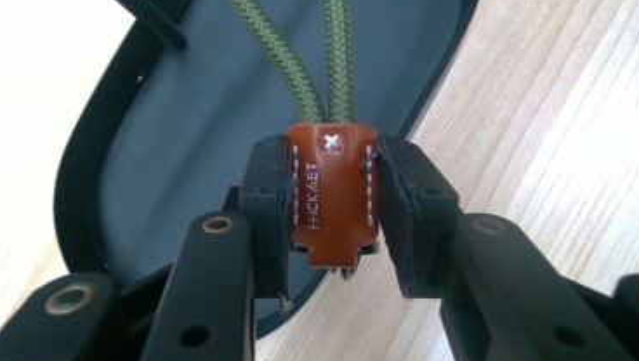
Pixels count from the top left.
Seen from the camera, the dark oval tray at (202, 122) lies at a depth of 22 cm.
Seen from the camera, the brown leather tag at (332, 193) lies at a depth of 10 cm.
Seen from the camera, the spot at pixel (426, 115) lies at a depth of 22 cm.
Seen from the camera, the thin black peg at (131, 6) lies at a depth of 17 cm.
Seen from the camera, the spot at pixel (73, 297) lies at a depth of 6 cm.
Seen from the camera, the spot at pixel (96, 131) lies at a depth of 21 cm.
